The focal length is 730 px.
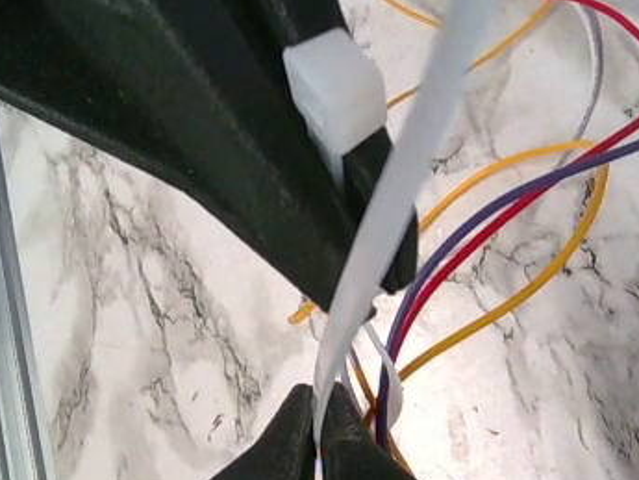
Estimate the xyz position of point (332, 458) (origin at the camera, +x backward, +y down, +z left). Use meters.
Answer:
(-0.100, 0.031, -0.002)

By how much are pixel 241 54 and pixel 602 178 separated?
143 mm

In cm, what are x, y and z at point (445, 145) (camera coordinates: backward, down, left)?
(-21.7, -2.7, -3.7)

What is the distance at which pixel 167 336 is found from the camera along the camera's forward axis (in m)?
0.275

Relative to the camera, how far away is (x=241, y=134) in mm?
69

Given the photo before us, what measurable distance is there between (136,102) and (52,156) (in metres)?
0.275

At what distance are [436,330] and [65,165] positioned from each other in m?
0.205

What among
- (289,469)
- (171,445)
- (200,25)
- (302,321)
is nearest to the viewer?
(200,25)

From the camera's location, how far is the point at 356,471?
0.309ft

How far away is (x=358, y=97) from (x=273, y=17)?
1.0 cm

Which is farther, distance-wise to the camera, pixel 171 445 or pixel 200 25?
pixel 171 445

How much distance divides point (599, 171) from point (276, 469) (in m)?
0.129

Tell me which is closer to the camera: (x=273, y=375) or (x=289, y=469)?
(x=289, y=469)

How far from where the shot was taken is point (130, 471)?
275 mm

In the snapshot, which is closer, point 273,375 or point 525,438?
point 525,438

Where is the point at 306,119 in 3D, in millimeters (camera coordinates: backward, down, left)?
(-70, -11, 1)

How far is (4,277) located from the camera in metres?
0.356

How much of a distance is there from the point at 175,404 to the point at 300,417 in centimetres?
15.6

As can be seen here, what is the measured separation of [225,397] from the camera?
0.252 m

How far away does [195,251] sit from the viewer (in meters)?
0.274

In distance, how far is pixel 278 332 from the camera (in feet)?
0.795

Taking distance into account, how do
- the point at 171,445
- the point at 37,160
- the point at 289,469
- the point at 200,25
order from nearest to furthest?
the point at 200,25, the point at 289,469, the point at 171,445, the point at 37,160

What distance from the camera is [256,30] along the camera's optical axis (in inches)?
2.74
